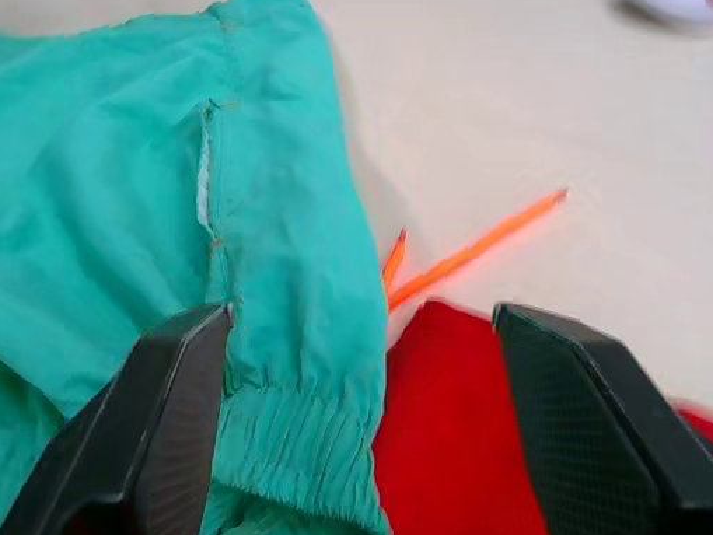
Less than 3.1 centimeters from the camera: is that where the spot at pixel 619,426 is? Return a boolean.
false

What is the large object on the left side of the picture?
A teal garment

Of the orange drawstring at 474,245 and the spot at pixel 174,362, which is a longer way from the camera?
The more distant is the orange drawstring at 474,245.

Would you say the spot at pixel 94,151 is behind the spot at pixel 628,367, depth-wise, from the camera's view? Return a boolean.
true

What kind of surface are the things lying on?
A plain, pale flat surface

Depth estimate for the spot at pixel 219,174, please. (Unit: cm)
About 21.3 centimeters.

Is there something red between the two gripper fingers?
Yes, there is a piece of red fabric between them.

